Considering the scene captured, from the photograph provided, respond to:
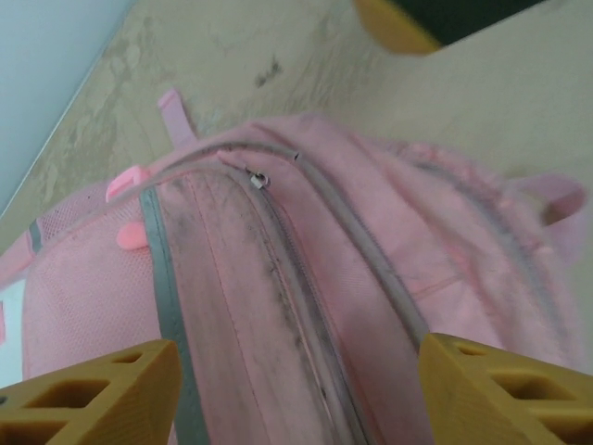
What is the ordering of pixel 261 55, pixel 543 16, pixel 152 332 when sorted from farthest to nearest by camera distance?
pixel 261 55 → pixel 543 16 → pixel 152 332

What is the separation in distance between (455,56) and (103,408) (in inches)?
11.42

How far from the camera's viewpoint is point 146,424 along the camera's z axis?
0.07 meters

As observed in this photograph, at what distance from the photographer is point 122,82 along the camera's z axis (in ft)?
1.37

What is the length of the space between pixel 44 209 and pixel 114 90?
15.7 cm

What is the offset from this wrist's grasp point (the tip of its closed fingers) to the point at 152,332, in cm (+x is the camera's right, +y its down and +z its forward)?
(-6.1, 1.1, 5.9)

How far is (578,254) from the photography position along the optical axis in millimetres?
195

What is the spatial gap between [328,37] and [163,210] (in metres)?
0.23

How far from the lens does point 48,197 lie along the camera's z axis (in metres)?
0.41

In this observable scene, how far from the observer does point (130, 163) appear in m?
0.37

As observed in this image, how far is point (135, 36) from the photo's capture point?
43.3 centimetres

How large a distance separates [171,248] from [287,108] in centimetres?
18.9

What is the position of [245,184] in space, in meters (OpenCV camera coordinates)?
(-0.022, -0.017, 0.164)

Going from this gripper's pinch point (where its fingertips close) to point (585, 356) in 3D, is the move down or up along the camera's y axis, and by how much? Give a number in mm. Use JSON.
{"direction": "down", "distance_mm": 33}

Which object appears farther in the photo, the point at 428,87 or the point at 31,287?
the point at 428,87

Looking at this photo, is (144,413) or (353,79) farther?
(353,79)

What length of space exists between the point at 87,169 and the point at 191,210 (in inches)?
11.58

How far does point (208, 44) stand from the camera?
1.228 feet

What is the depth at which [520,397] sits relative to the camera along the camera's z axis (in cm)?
7.3

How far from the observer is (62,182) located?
0.41 m

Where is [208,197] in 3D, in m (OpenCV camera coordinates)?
(-0.039, -0.011, 0.166)

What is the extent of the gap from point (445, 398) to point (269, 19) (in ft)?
1.19

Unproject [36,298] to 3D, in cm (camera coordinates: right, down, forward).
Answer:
(-12.9, 3.8, 18.1)

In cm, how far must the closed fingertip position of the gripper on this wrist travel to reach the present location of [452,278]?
8.3

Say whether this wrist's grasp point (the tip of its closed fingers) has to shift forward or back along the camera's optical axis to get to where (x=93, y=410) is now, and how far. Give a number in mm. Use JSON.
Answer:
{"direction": "back", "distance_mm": 32}

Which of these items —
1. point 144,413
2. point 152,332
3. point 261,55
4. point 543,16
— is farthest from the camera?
point 261,55

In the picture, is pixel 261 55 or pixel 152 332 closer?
pixel 152 332
